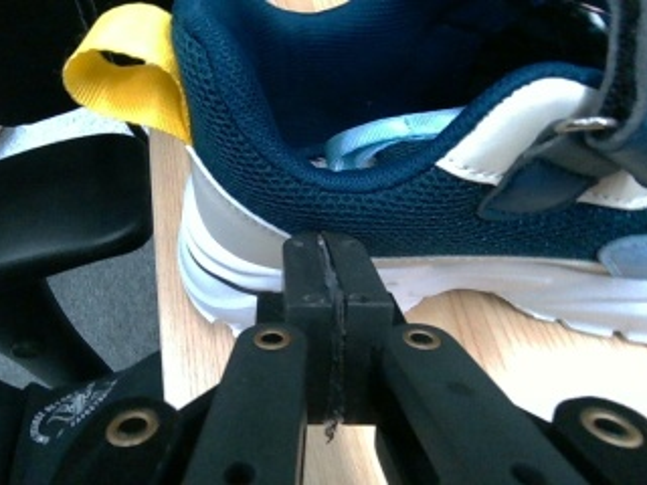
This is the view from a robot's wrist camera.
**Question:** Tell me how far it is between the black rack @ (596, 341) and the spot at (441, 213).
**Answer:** I don't see the black rack anywhere in the frame.

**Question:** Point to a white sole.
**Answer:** (504, 289)

